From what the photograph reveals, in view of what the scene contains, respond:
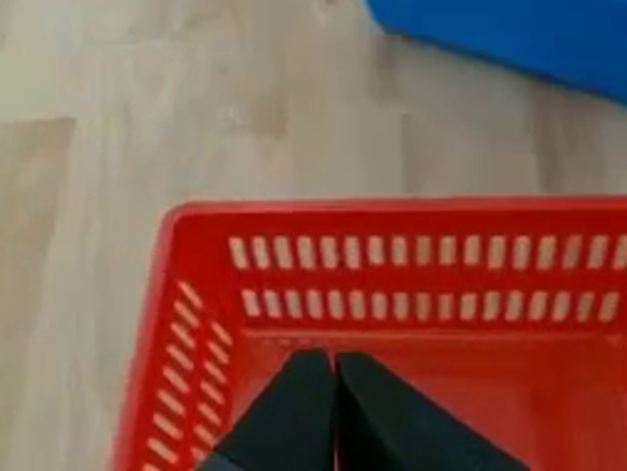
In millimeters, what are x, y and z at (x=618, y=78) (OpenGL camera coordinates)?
(114, 59, -310)

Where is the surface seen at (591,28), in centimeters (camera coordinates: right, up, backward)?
(9.9, 7.4, -29.6)

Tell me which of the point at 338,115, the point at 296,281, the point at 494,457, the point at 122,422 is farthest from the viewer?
the point at 338,115

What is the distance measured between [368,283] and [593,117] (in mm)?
124

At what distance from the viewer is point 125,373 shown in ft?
0.897

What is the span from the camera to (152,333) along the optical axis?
217 millimetres

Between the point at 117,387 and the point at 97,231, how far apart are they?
6.9 centimetres

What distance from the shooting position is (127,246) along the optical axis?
1.000 ft

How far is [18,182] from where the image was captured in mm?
330

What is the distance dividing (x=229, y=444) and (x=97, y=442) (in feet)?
0.661

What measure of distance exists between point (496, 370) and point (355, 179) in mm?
93

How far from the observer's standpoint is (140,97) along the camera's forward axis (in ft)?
1.149

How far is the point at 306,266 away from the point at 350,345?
0.120ft

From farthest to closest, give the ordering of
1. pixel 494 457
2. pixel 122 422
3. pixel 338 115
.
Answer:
pixel 338 115, pixel 122 422, pixel 494 457

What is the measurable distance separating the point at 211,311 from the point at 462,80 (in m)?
0.149

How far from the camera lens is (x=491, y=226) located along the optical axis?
23.2 cm

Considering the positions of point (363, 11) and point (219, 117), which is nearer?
point (219, 117)

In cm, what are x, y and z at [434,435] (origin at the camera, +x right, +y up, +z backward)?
(1.2, -1.9, -7.7)

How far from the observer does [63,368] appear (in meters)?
0.278

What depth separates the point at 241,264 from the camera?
9.88 inches

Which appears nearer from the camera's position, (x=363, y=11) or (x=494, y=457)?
(x=494, y=457)

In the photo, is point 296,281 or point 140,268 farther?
point 140,268

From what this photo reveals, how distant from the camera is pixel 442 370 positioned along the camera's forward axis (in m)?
0.260
